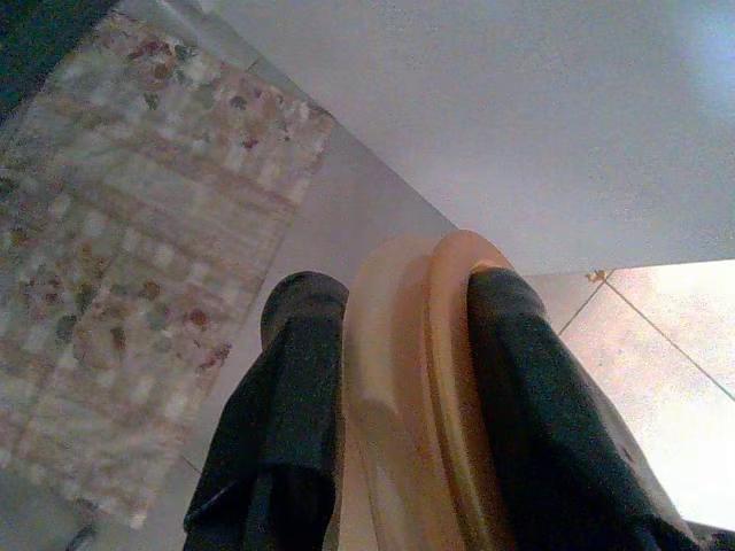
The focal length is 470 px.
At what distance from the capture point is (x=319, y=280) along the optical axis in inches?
3.56

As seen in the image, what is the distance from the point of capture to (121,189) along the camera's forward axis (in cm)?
63.5

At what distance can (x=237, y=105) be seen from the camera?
64.7 centimetres

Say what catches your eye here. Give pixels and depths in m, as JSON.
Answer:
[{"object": "orange plate", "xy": [425, 392], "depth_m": 0.064}]

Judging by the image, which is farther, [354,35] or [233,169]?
[233,169]

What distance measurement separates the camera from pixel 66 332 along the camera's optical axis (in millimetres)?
629

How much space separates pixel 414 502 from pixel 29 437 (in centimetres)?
75.7

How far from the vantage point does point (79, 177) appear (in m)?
0.632

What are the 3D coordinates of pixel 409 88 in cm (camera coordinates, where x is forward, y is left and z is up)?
(41.7, -3.4, 16.5)

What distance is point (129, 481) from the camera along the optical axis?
2.075 feet

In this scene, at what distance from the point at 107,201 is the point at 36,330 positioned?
199 mm

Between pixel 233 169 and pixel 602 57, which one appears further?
pixel 233 169

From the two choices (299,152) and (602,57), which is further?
(299,152)

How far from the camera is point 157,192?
63.8 cm

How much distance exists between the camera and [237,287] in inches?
25.48

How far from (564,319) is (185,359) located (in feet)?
1.772

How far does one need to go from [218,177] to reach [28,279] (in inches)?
11.48

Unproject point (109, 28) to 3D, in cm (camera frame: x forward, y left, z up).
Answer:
(63.9, 36.2, 33.9)
